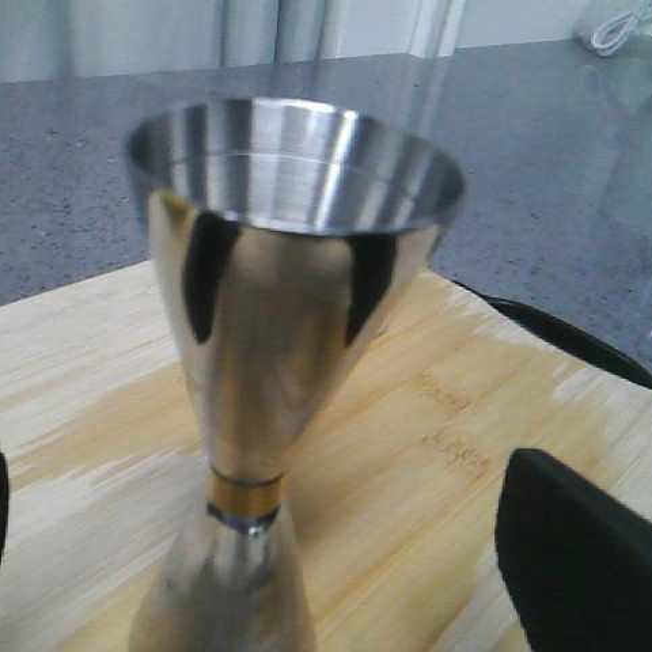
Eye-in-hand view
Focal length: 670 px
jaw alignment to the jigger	0.6 centimetres to the right, 4.6 centimetres up
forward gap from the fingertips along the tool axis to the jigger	1.1 centimetres
